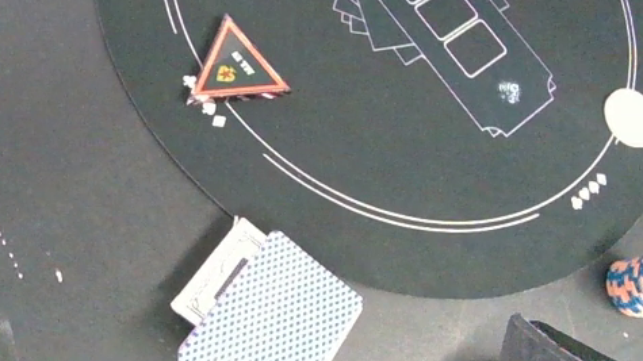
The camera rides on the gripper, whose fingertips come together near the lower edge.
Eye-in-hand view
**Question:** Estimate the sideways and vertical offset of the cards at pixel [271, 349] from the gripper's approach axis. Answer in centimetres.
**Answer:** right by 0.6 cm, down by 13.4 cm

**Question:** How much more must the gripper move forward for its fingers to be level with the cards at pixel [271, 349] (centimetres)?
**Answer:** 13.6 cm

